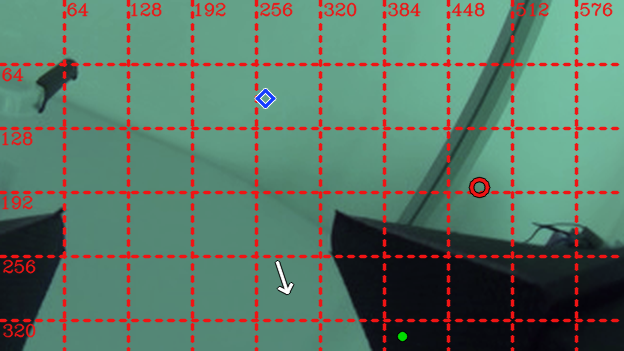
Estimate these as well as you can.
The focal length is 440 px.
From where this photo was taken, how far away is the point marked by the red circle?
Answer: 113.5 cm
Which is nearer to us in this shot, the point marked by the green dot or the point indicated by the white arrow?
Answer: the point marked by the green dot
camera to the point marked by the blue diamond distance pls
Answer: 83.9 cm
